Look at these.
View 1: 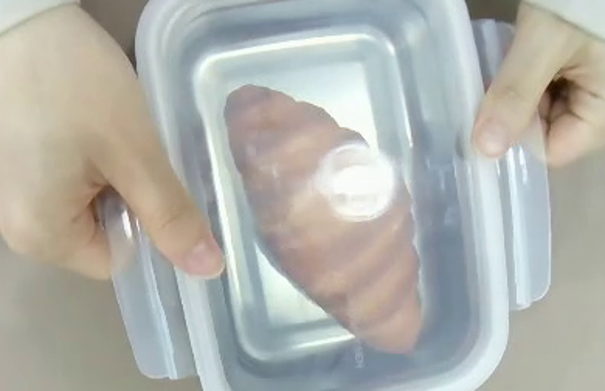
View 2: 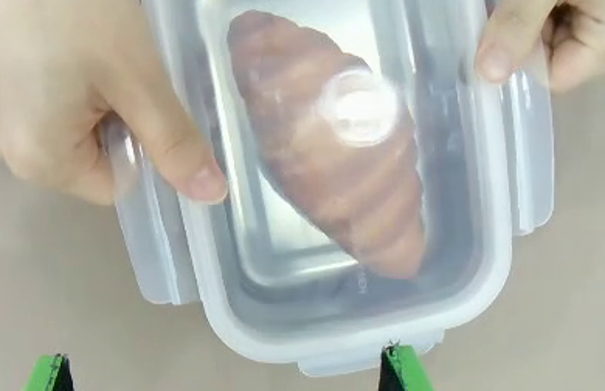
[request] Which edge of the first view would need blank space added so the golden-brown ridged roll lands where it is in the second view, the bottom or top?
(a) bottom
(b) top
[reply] (a)
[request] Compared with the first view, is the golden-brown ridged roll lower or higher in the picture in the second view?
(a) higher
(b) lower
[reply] (a)
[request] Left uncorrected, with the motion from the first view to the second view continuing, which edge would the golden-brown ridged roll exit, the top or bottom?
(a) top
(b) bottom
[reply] (a)
